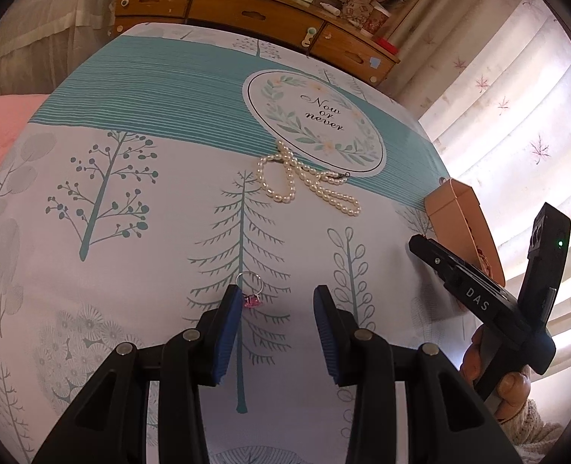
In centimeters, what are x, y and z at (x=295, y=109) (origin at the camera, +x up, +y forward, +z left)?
(14.1, 24.1, -1.3)

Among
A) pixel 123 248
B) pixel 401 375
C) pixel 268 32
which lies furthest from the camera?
pixel 268 32

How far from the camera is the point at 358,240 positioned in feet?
0.621

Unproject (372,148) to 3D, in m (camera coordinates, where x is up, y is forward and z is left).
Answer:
(0.109, 0.275, -0.114)

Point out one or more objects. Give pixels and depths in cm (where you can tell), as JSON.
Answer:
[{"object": "pink stone", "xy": [252, 302], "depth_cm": 13.2}, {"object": "pearl necklace", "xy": [303, 179]}]

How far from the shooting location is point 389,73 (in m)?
0.796

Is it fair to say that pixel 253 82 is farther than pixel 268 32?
No

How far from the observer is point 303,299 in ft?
0.479

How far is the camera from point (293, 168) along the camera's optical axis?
192 millimetres

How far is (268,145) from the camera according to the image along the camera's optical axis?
0.638 feet

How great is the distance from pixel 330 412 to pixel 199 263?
0.130 meters

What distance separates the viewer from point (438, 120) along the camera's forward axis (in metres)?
0.574

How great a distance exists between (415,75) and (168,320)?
3.481 ft

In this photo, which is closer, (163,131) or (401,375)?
(401,375)

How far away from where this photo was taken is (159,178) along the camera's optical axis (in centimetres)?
13.9

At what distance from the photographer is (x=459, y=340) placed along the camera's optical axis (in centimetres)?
19.8

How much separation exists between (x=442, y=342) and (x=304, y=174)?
225 mm

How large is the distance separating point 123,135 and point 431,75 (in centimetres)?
96.3
